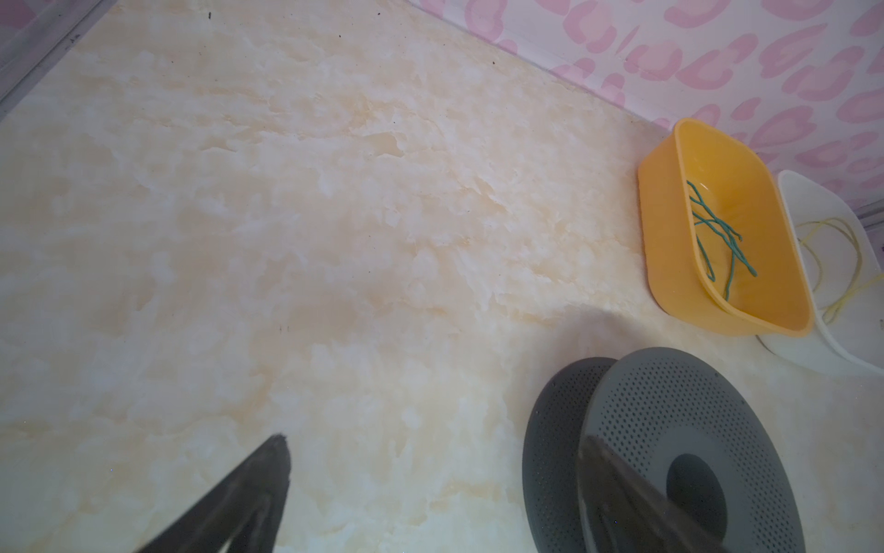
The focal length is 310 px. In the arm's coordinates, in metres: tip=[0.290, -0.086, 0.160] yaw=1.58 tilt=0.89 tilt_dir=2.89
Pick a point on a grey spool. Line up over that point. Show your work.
Grey spool: pixel (670, 455)
Where the gripper would land: (364, 431)
Gap right in the image ≈ 0.208 m
Gap up in the image ≈ -0.016 m
Image right, in the arm's axes = (cos(yaw), sin(yaw)) = (cos(1.58), sin(1.58)) = (-0.009, 1.000)
Image up, in the arm's axes = (-sin(yaw), cos(yaw)) = (-1.000, -0.009)
Move = gap right × image right + gap up × image up = 0.208 × (-0.009, 1.000) + (-0.016) × (-1.000, -0.009) = (0.014, 0.208) m
Goal = tip + move = (0.290, -0.086) + (0.014, 0.208) = (0.304, 0.122) m
Distance to move = √(0.014² + 0.208²) = 0.208 m
Lined up to begin with (within 0.02 m)? 0.208 ≥ 0.02, so no
